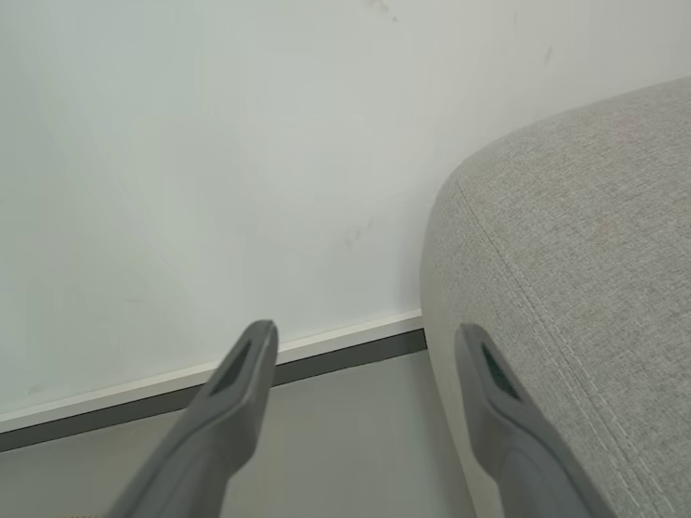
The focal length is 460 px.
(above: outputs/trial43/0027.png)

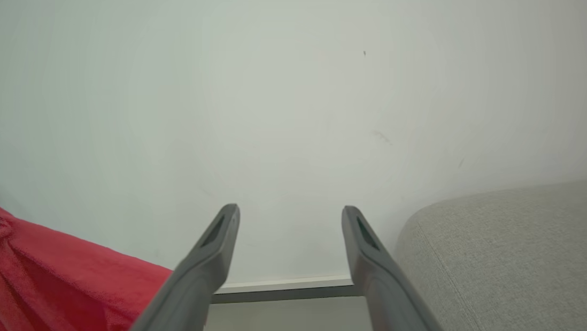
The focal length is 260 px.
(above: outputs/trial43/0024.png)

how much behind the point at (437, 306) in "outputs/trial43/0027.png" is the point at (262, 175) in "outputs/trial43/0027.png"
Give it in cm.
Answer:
18.2 centimetres
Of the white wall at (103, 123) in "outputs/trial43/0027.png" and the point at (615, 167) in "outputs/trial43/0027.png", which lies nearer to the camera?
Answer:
The point at (615, 167) in "outputs/trial43/0027.png"
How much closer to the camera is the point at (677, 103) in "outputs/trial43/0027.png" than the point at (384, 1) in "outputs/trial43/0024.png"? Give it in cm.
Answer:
20.9 centimetres
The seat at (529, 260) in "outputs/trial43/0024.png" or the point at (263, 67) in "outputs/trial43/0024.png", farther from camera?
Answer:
The point at (263, 67) in "outputs/trial43/0024.png"
